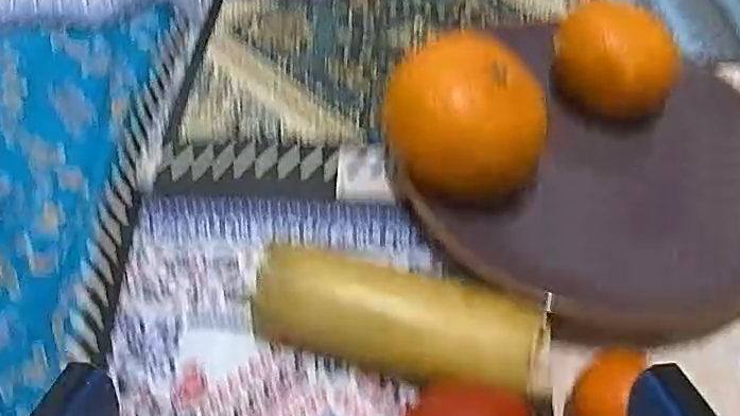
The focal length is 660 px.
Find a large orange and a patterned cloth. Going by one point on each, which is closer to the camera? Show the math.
Large orange: pixel (465, 109), depth ≈ 23.8 cm
Patterned cloth: pixel (52, 152), depth ≈ 28.3 cm
Depths: 23.8 < 28.3
Closer to the camera: large orange
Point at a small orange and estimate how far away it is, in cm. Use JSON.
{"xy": [618, 56], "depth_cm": 28.4}
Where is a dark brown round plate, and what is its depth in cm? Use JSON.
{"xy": [648, 228], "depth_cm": 26.7}
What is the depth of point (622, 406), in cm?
19.3
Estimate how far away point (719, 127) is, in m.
0.300
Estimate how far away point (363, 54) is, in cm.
35.1
